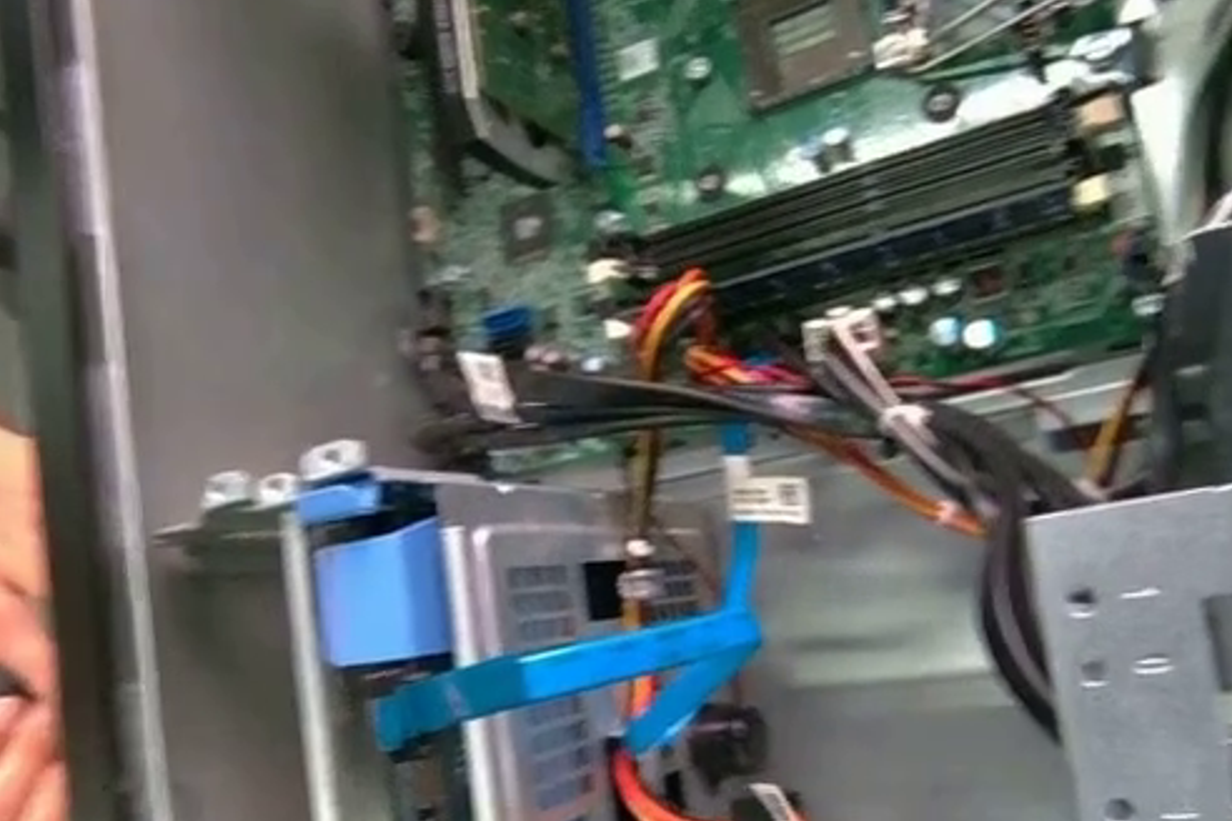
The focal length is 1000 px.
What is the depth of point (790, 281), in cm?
29.1
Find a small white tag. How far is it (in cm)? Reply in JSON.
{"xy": [484, 371], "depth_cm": 27.5}
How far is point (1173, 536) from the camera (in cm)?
13.6
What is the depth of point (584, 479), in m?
0.352
